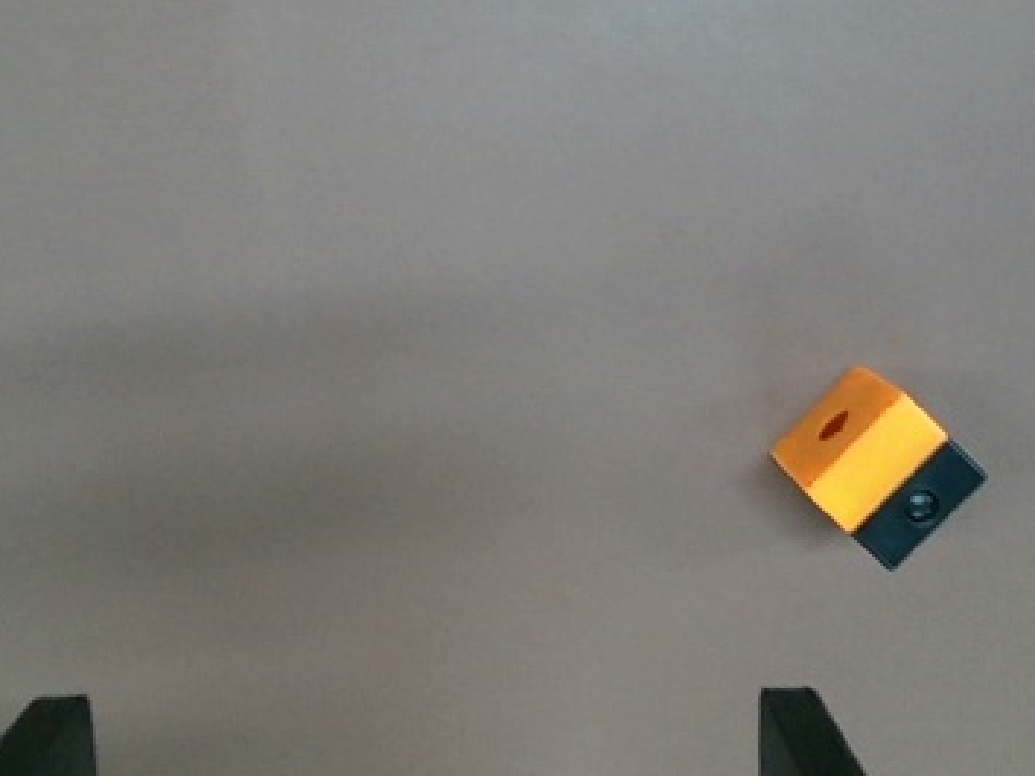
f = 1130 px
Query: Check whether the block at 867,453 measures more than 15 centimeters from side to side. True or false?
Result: False.
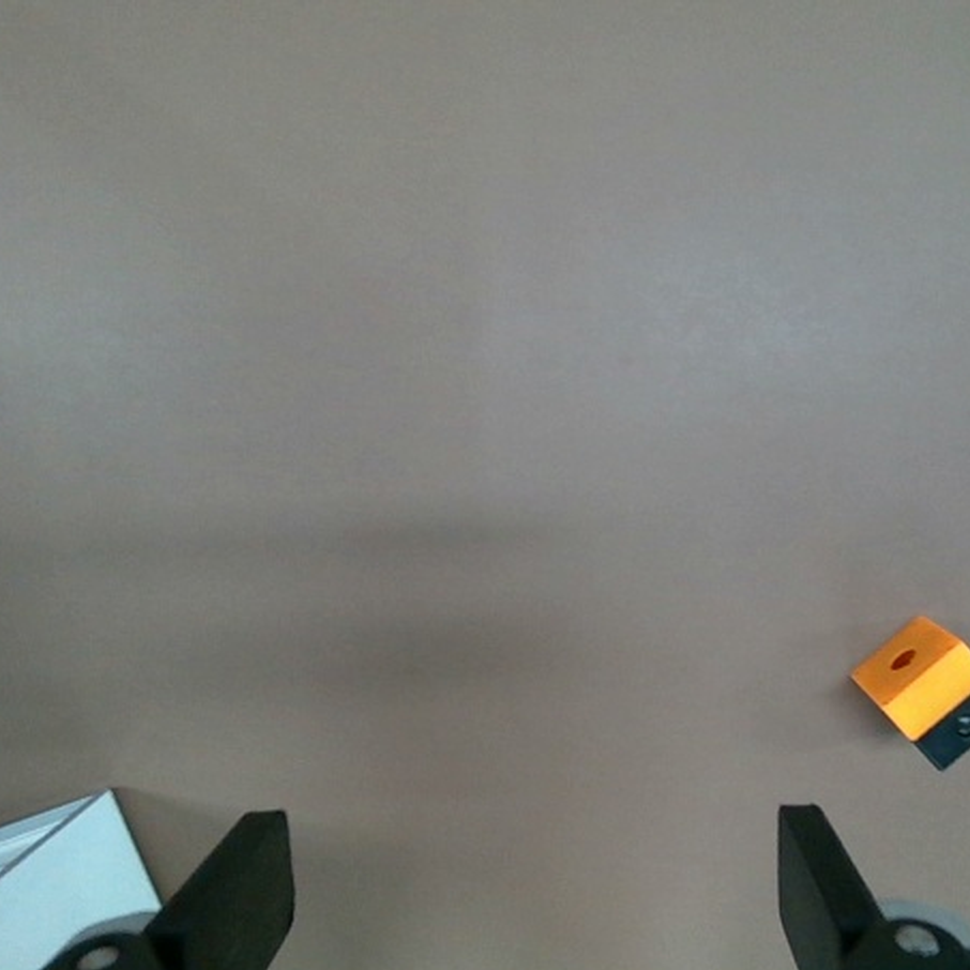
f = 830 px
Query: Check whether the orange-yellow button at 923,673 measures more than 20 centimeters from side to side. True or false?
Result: False.
